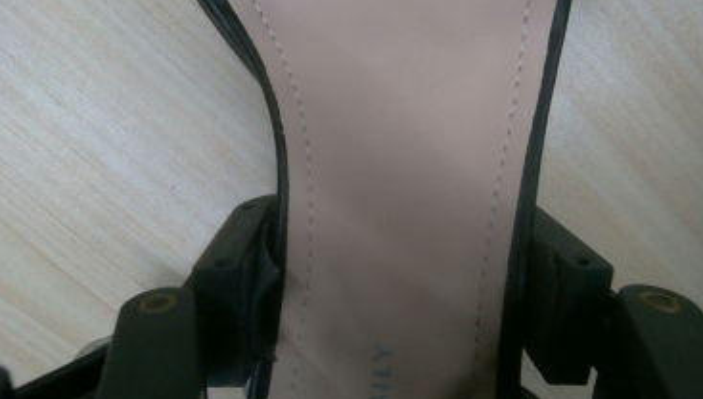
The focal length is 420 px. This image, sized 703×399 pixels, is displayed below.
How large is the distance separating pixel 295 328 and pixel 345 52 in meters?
0.05

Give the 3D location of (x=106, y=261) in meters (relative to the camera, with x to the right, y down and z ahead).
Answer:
(-0.073, 0.019, 0.122)

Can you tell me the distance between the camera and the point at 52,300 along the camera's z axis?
127 mm

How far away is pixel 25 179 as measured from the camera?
11.5 centimetres

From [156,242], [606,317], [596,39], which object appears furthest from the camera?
[156,242]

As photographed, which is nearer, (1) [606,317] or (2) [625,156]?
(1) [606,317]

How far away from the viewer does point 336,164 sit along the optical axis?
72mm

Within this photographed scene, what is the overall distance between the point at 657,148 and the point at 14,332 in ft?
0.64

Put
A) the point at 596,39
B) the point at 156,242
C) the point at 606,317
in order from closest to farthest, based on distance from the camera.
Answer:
the point at 606,317 → the point at 596,39 → the point at 156,242

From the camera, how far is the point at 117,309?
0.13 m

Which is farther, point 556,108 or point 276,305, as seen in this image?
point 556,108

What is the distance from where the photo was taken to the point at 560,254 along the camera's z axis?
7.1cm

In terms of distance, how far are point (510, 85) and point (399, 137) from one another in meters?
0.02

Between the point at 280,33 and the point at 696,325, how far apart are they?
0.257 feet

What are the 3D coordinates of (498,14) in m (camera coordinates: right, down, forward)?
(0.024, -0.031, 0.069)

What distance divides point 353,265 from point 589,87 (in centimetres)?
7.5

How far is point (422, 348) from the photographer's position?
2.94 inches

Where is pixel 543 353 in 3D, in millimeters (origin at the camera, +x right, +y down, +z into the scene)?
(34, 27, 75)

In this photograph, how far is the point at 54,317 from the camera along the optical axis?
0.13 metres

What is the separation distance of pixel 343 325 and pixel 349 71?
1.75 inches

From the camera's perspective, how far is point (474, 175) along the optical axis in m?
0.07

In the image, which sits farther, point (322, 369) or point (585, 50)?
point (585, 50)

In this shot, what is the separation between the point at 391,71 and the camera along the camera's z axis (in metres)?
0.07
